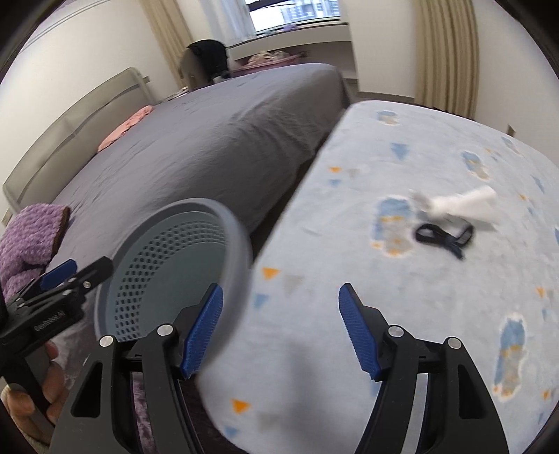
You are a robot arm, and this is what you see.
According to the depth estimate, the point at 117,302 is 26.7 centimetres from the camera.
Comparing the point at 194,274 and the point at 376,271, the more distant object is the point at 194,274.
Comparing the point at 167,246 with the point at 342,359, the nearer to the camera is the point at 342,359.
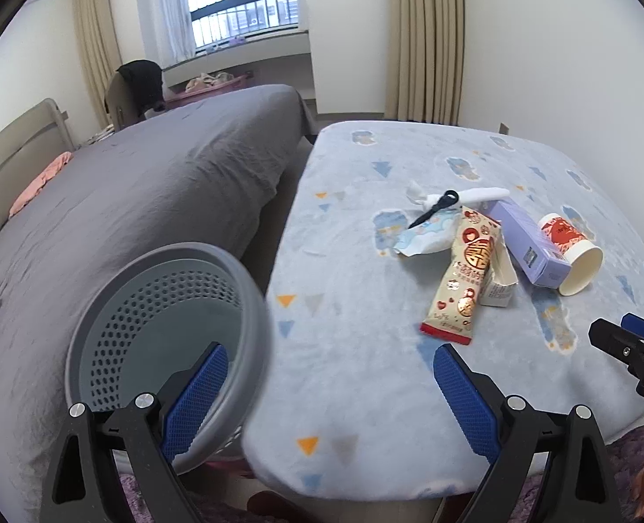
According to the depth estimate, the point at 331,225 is 32.4 centimetres from the camera.
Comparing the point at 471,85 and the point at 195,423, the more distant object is the point at 471,85.
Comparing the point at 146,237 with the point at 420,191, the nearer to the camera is the point at 420,191.
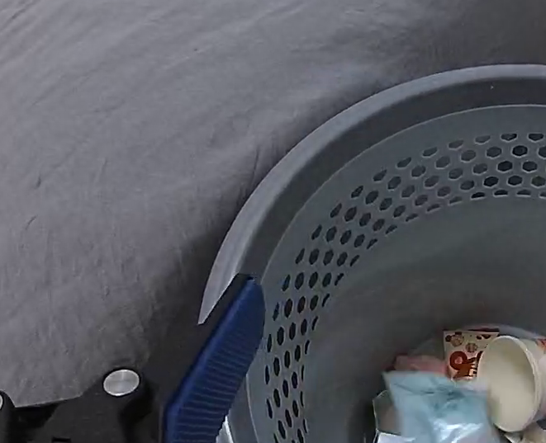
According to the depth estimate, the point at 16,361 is 19.3 centimetres from the camera.
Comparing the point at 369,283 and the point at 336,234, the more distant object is the point at 369,283.
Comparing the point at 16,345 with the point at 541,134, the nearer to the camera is the point at 16,345.
